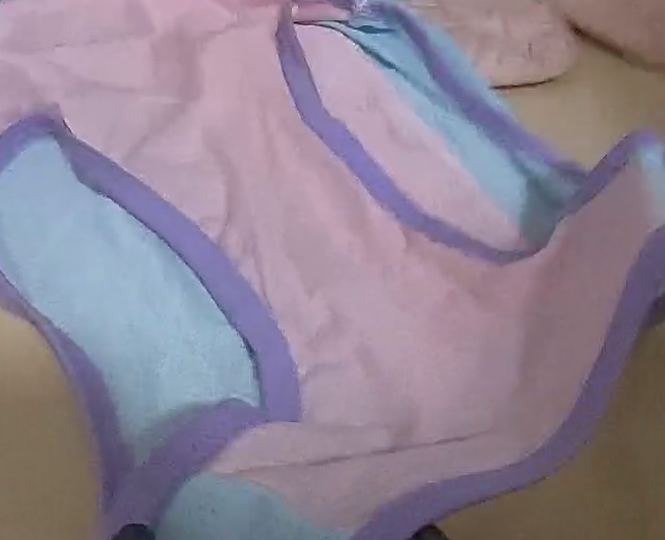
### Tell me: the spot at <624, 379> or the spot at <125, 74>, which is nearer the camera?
The spot at <624, 379>

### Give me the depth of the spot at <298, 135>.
0.306 m

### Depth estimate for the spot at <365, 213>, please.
0.280 m

